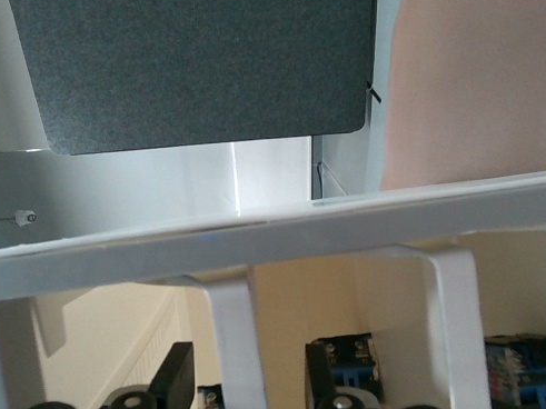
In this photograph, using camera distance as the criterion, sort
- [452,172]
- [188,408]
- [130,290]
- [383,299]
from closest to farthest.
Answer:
[188,408] < [383,299] < [130,290] < [452,172]

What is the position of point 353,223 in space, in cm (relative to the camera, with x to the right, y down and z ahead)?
(2.1, 0.5, 11.5)

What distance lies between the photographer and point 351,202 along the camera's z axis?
119 millimetres

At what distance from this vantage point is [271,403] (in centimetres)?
23.3

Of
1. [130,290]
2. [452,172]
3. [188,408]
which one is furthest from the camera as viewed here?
[452,172]

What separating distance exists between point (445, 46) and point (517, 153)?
0.149 meters

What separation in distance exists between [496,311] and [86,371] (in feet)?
0.637

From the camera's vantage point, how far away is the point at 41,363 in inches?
4.93

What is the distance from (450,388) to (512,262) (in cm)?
9.6

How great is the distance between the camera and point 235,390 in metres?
0.117

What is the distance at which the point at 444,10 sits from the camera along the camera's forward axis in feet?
1.381

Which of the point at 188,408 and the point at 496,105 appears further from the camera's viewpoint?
the point at 496,105

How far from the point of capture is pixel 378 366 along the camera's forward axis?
22.4 cm

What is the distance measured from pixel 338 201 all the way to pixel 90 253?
0.068 meters

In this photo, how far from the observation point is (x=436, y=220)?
0.388ft

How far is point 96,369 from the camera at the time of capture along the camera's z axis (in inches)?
7.05

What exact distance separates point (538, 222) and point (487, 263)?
0.342 ft

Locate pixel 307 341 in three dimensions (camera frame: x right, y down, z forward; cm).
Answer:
(2.0, 8.0, 24.7)

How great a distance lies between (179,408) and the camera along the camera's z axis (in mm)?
138

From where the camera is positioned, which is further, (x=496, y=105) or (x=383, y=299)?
(x=496, y=105)

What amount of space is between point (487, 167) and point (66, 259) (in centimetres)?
35.6

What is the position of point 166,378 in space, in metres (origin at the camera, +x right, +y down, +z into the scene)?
(-0.033, 0.054, 0.131)

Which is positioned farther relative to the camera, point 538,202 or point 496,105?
point 496,105
